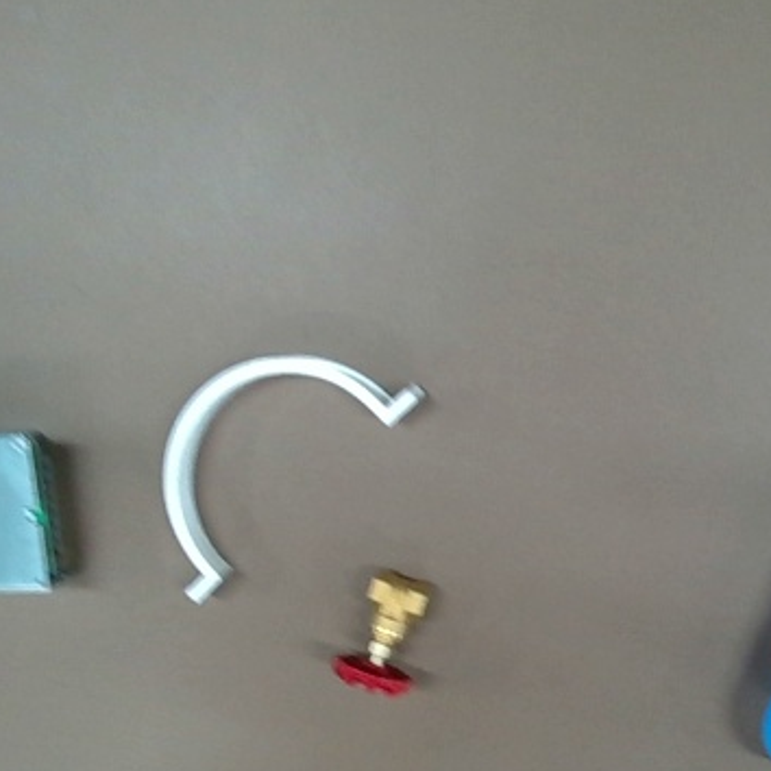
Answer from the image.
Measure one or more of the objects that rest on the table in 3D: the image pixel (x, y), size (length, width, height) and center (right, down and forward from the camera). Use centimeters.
1. white curved plastic handle: [207, 401]; [19.1, 9.9, 2.1]; [-7.7, 3.6, 54.1] cm
2. brass valve: [399, 600]; [5.5, 3.6, 2.7]; [1.1, 14.6, 53.0] cm

